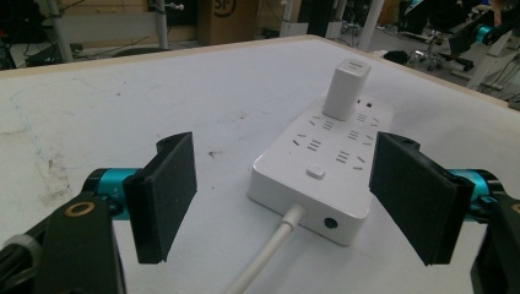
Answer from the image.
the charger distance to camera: 0.257 m
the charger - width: 0.030 m
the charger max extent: 0.062 m
